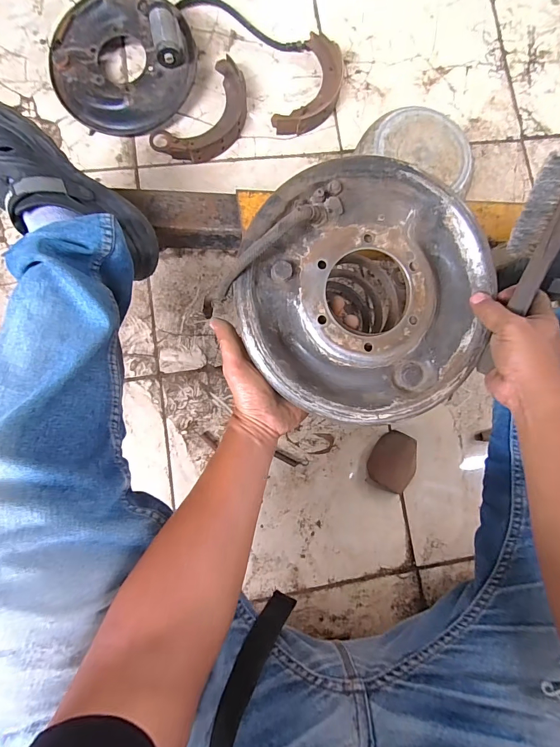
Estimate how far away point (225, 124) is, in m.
0.687
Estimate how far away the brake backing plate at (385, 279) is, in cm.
37.2
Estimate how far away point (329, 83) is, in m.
0.712
